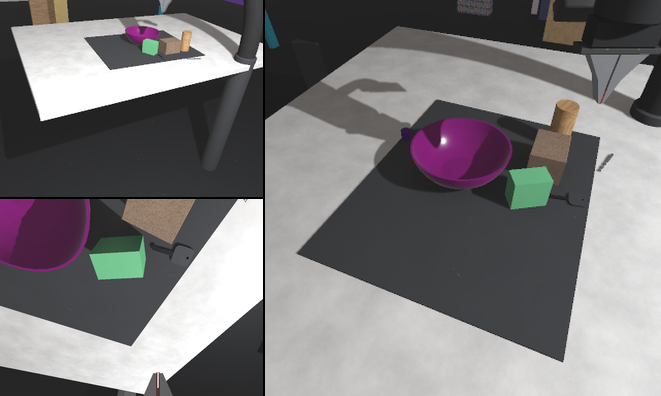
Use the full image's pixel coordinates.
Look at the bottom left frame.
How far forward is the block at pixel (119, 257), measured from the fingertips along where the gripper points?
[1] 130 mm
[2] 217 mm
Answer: 1
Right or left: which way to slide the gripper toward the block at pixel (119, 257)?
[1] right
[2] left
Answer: 2
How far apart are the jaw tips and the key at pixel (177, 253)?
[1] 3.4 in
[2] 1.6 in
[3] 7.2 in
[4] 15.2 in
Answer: 3
